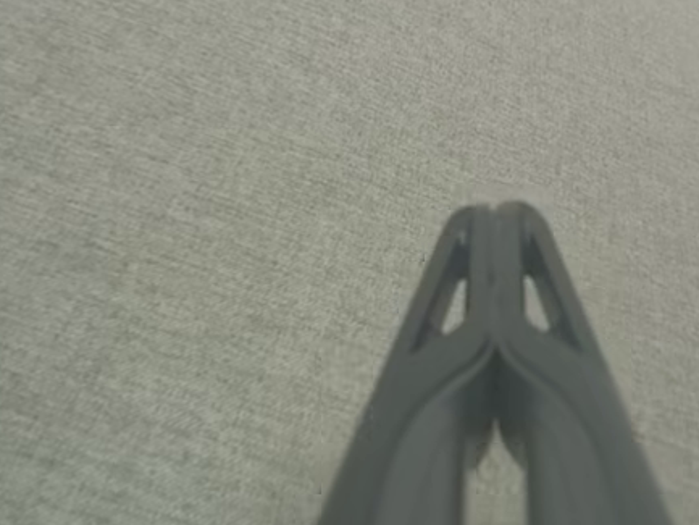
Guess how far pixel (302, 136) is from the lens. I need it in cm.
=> 23.9 cm from the camera.
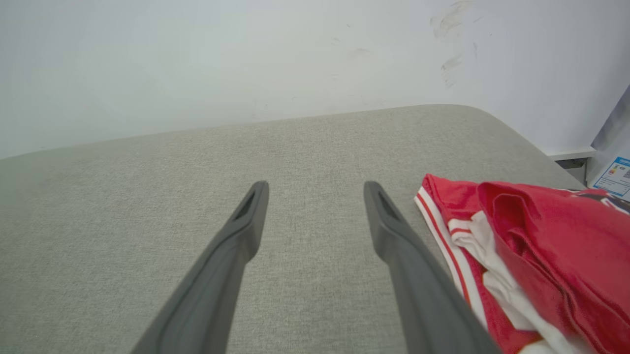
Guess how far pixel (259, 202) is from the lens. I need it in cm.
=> 9.2 cm from the camera.
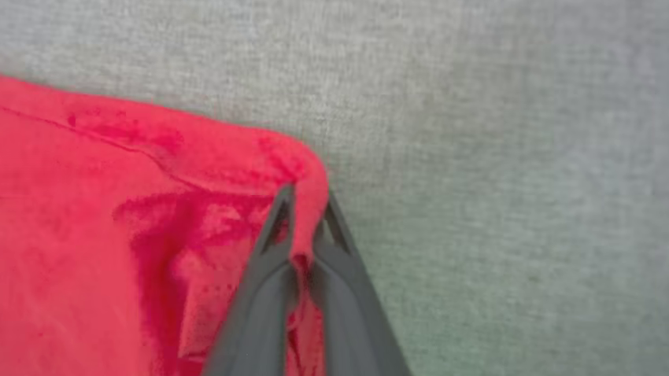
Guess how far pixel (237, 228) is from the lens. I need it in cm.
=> 10.9 cm from the camera.
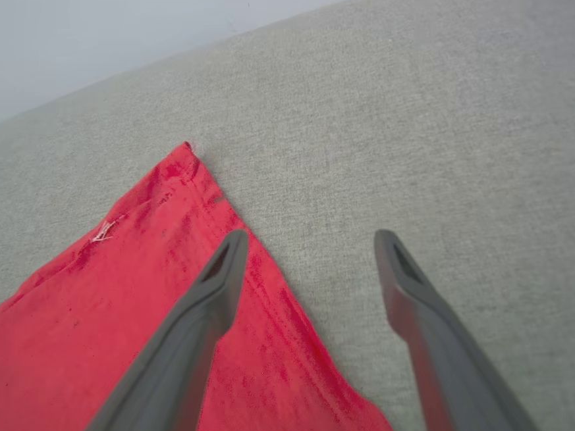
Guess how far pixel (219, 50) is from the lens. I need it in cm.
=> 34.5 cm from the camera.
